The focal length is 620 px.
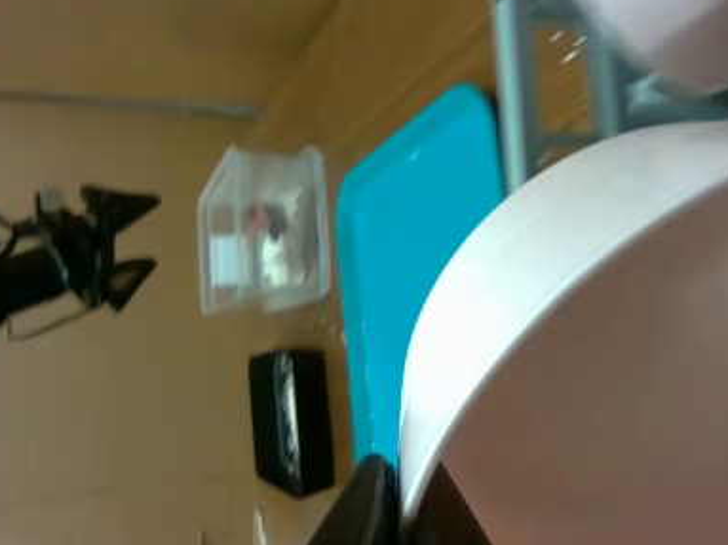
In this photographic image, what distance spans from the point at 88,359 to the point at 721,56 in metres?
1.117

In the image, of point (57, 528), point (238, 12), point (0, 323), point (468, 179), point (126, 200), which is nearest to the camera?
point (468, 179)

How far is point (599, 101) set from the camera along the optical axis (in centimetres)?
23.9

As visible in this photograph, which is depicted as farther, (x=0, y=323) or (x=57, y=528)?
(x=57, y=528)

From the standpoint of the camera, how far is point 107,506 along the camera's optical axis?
1067mm

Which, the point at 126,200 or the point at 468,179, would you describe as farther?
the point at 126,200

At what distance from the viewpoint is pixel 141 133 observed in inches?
45.66

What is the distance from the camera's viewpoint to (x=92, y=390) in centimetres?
108.0

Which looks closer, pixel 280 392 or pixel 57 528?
pixel 280 392

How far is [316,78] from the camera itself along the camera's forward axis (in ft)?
2.492

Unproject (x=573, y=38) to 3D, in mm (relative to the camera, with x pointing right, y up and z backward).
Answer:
(117, 131, -335)

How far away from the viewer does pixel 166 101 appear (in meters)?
1.046

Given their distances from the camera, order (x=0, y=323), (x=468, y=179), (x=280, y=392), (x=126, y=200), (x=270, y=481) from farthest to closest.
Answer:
(x=270, y=481)
(x=280, y=392)
(x=126, y=200)
(x=0, y=323)
(x=468, y=179)

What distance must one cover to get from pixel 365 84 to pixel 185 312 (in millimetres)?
675

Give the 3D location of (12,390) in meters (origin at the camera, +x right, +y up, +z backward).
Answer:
(-0.572, -0.192, -1.038)

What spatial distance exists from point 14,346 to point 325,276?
628mm

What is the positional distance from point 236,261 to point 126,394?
35.3 centimetres

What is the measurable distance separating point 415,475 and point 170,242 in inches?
44.74

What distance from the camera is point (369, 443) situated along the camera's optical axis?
62.1cm

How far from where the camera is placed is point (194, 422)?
112.9 centimetres

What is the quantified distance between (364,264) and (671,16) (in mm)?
514

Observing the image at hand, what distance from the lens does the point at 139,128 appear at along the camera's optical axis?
1159 mm

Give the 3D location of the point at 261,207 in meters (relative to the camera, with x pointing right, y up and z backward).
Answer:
(-0.140, 0.090, -0.862)
